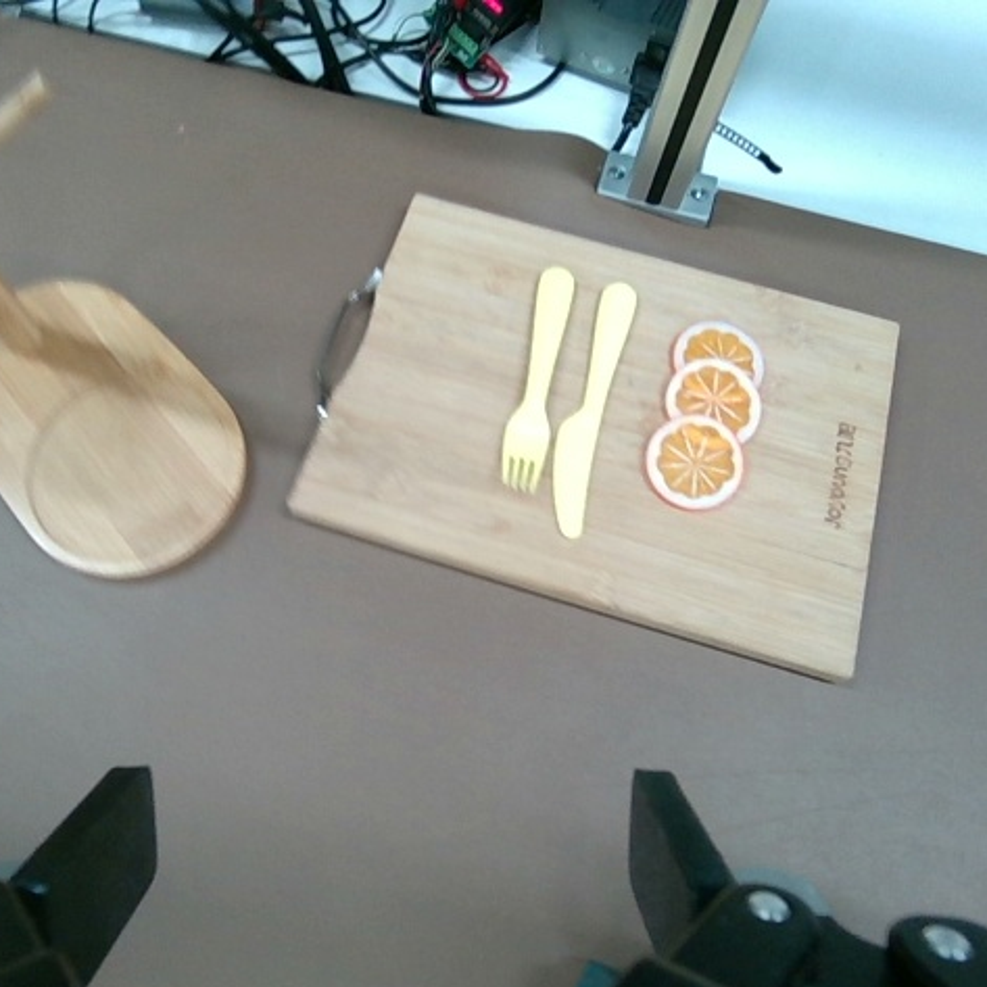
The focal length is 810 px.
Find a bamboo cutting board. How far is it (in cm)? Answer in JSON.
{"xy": [458, 447], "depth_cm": 47.9}
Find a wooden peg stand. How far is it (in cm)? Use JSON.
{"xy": [105, 447], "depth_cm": 48.4}
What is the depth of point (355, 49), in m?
0.618
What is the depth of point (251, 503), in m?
0.483
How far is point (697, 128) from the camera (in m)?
0.489
